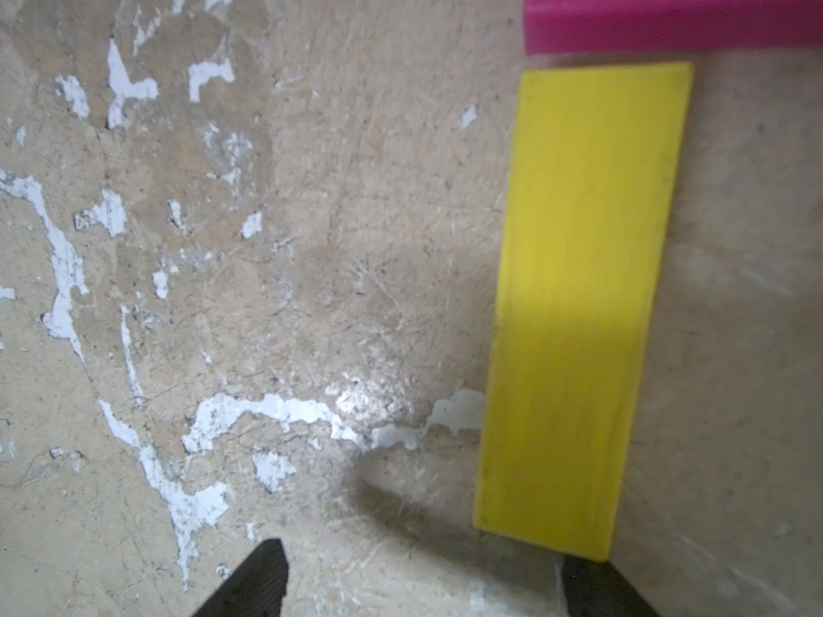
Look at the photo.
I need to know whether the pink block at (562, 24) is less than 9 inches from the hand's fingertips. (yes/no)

yes

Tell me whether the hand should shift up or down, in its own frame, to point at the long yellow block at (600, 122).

up

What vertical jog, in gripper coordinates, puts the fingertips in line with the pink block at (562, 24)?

4.1 inches up

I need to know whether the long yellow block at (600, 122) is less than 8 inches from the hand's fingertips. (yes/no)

yes

